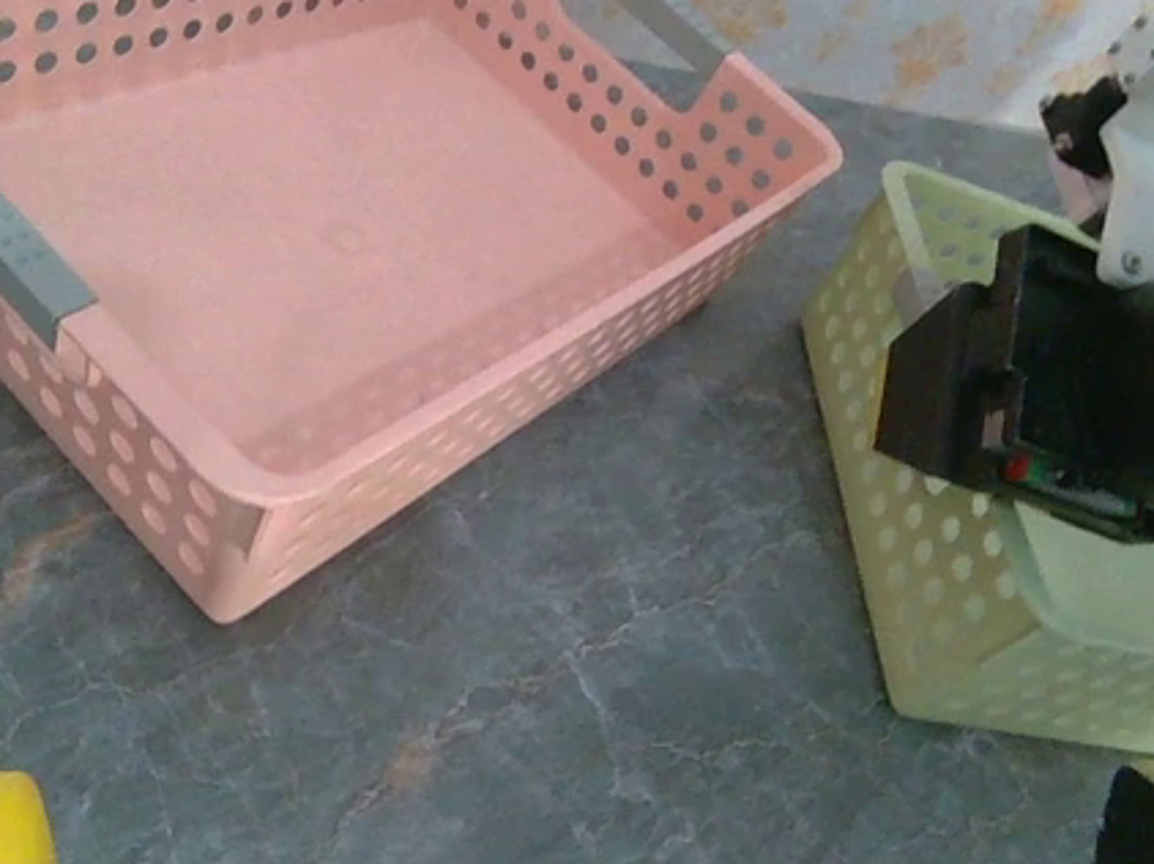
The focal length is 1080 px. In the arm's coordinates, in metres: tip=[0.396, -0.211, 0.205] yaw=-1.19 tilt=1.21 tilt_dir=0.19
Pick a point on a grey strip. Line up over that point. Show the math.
Grey strip: at (36, 282)
Going straight down, the gripper lands: below the image
Error right in the image ≈ -0.079 m
Error up in the image ≈ 0.141 m
Image right, in the arm's axes = (cos(yaw), sin(yaw)) = (cos(-1.19), sin(-1.19)) = (0.372, -0.928)
Image up, in the arm's axes = (-sin(yaw), cos(yaw)) = (0.928, 0.372)
Move = error right * image right + error up * image up = -0.079 * (0.372, -0.928) + 0.141 * (0.928, 0.372) = (0.101, 0.126) m
Target = tip + move = (0.396, -0.211) + (0.101, 0.126) = (0.497, -0.085) m
Length of the move = sqrt(0.101^2 + 0.126^2) = 0.161 m
Lined up before the move (within 0.02 m)? 0.161 >= 0.02, so no
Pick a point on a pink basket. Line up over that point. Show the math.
Pink basket: at (255, 154)
Going straight down, the gripper lands: below the image
Error right in the image ≈ -0.045 m
Error up in the image ≈ 0.302 m
Image right, in the arm's axes = (cos(yaw), sin(yaw)) = (cos(-1.19), sin(-1.19)) = (0.372, -0.928)
Image up, in the arm's axes = (-sin(yaw), cos(yaw)) = (0.928, 0.372)
Move = error right * image right + error up * image up = -0.045 * (0.372, -0.928) + 0.302 * (0.928, 0.372) = (0.264, 0.154) m
Target = tip + move = (0.396, -0.211) + (0.264, 0.154) = (0.660, -0.057) m
Length of the move = sqrt(0.264^2 + 0.154^2) = 0.306 m
Lined up before the move (within 0.02 m)? 0.306 >= 0.02, so no
